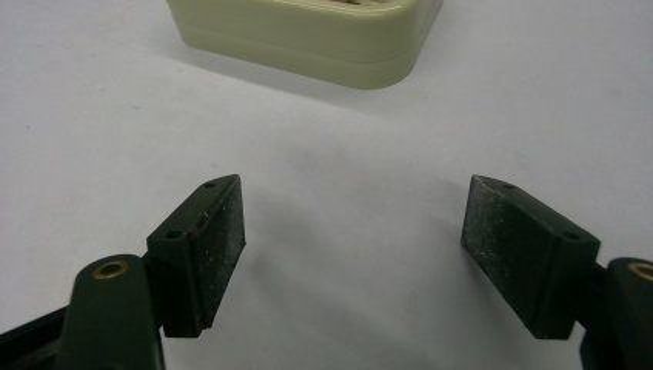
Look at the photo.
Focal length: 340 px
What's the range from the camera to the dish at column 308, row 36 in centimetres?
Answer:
13.1
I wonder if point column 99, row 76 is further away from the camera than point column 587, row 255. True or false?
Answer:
true
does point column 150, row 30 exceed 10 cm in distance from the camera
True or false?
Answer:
true
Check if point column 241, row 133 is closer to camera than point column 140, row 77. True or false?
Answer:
true
